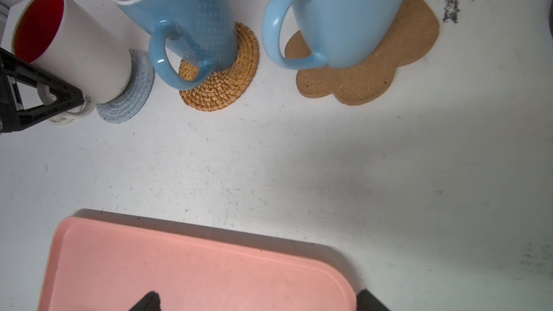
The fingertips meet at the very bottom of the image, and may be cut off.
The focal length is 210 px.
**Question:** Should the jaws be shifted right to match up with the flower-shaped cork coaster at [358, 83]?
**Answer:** yes

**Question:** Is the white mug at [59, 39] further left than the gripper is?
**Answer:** yes

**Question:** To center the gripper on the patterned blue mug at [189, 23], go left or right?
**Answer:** left

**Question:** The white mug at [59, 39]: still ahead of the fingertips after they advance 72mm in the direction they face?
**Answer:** yes

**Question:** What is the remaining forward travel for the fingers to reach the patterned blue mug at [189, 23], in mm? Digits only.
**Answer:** 144

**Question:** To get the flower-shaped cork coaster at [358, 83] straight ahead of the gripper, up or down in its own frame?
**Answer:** up

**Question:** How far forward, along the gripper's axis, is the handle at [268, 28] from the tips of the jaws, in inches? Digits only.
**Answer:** 3.3

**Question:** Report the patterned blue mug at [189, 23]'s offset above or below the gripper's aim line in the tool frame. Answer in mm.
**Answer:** up by 119

